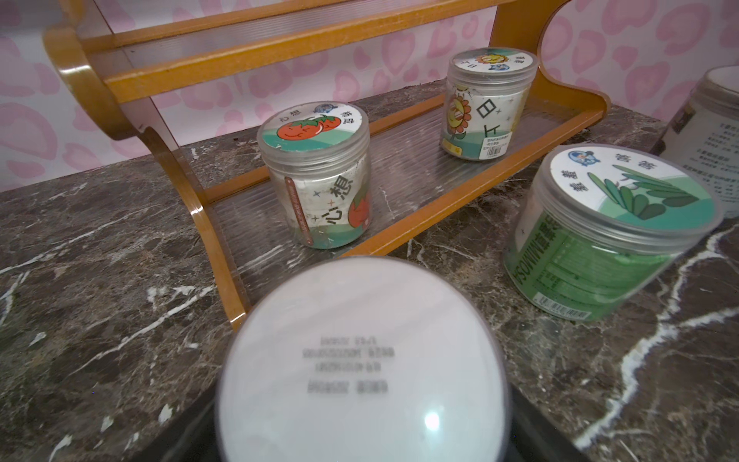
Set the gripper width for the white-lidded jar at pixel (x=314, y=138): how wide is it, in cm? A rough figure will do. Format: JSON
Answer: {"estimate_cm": 7}
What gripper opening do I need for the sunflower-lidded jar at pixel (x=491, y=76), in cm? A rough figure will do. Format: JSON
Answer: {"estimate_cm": 8}
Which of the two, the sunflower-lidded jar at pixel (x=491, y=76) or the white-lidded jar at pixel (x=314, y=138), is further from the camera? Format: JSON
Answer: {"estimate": "sunflower-lidded jar"}
